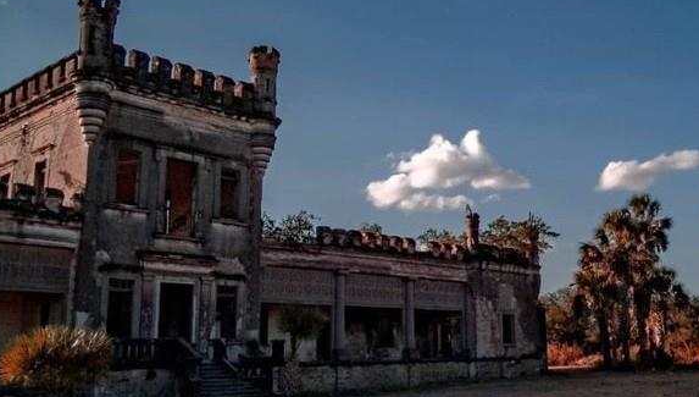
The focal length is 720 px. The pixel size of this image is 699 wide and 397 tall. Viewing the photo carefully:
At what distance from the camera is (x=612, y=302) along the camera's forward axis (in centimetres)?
3612

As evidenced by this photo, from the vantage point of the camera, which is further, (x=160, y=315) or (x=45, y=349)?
(x=160, y=315)

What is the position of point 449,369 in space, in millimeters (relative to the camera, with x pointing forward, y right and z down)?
(29752, 4217, 7151)

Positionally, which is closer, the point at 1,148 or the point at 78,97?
the point at 78,97

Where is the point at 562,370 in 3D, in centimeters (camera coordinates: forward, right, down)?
(3668, 1118, 901)

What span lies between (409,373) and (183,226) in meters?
10.2

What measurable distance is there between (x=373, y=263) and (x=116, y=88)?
11.9 meters

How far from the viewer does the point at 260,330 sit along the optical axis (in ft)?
89.0

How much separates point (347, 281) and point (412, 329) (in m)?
3.94

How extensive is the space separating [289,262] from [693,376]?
55.1 ft

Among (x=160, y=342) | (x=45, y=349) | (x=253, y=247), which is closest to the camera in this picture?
(x=45, y=349)

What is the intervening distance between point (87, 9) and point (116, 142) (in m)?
3.97

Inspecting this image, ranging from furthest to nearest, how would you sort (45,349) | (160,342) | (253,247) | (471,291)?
(471,291) > (253,247) > (160,342) > (45,349)

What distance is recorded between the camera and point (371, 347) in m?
32.9

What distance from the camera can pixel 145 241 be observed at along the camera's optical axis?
22.6 m

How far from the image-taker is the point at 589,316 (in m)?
45.4

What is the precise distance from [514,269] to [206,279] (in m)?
16.7

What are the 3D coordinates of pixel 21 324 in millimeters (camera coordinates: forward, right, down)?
(23069, -9988, 3872)

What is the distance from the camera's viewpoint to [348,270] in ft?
92.7

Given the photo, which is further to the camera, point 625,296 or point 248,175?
point 625,296

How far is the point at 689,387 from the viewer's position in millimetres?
22593

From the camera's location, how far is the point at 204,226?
2383 cm

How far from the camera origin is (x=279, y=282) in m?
26.4
